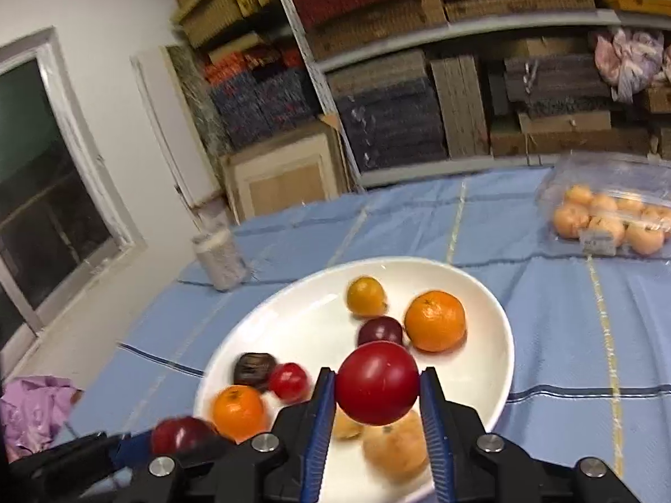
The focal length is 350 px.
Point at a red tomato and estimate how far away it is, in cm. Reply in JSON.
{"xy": [378, 383], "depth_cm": 11.5}
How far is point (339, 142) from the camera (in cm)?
126.2
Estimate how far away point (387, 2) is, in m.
0.880
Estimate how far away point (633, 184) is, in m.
0.281
